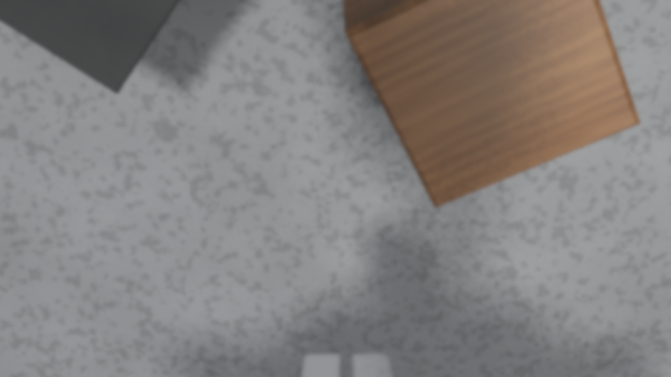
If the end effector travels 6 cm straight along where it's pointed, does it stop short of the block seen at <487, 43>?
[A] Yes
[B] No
[A] Yes
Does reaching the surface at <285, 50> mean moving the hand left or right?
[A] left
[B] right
[A] left
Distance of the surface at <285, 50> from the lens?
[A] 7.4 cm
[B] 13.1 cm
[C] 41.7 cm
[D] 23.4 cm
[D] 23.4 cm
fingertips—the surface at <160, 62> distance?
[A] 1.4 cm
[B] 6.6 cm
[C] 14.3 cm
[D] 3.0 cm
[C] 14.3 cm
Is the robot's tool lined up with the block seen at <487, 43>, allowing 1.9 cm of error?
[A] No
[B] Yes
[A] No
